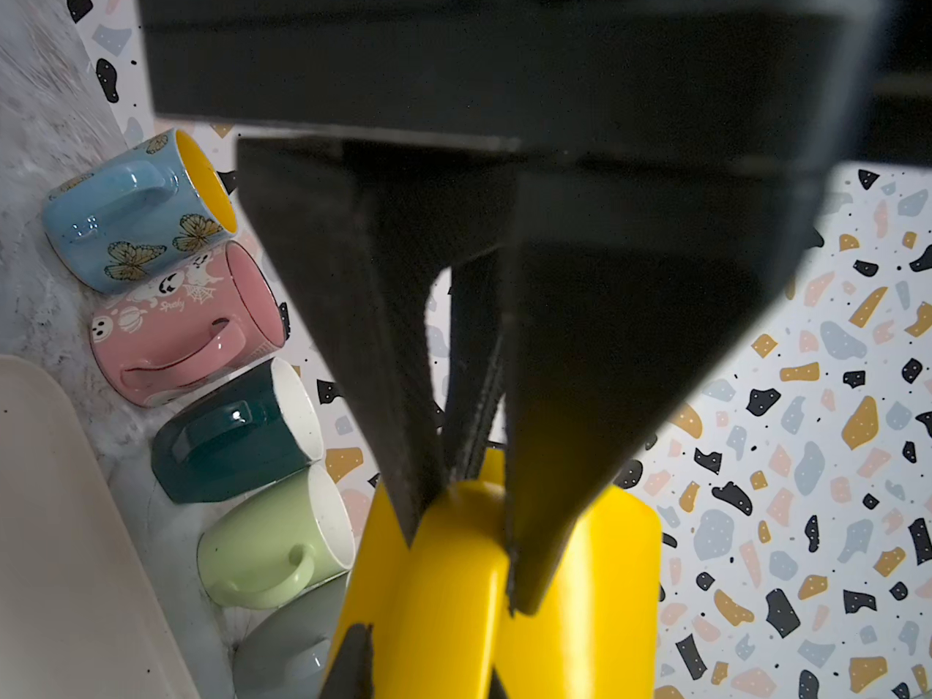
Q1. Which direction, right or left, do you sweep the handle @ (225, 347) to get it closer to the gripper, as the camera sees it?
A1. right

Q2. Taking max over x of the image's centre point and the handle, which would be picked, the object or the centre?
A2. the centre

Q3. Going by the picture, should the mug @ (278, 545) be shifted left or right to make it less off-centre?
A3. right

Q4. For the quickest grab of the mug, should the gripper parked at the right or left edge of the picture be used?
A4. left

